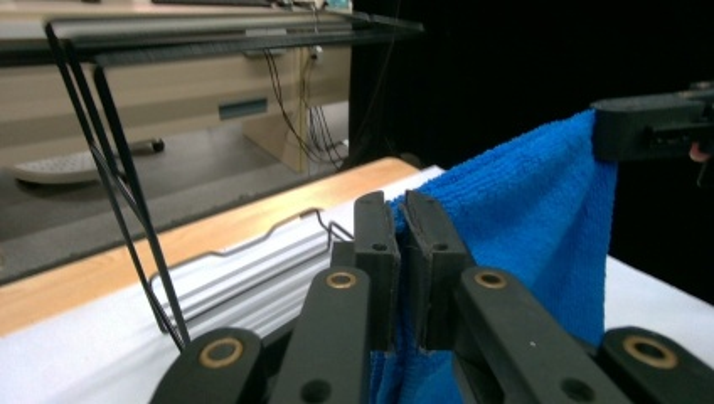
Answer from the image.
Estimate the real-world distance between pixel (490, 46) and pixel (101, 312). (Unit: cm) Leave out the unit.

133.0

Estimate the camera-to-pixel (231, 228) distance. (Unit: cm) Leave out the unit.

50.1

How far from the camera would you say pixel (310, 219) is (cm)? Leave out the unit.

50.3

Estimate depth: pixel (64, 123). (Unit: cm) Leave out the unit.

113.4

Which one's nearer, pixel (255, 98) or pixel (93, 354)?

pixel (93, 354)

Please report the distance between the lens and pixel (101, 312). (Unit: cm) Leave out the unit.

34.9

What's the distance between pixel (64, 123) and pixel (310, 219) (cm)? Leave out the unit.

109.4

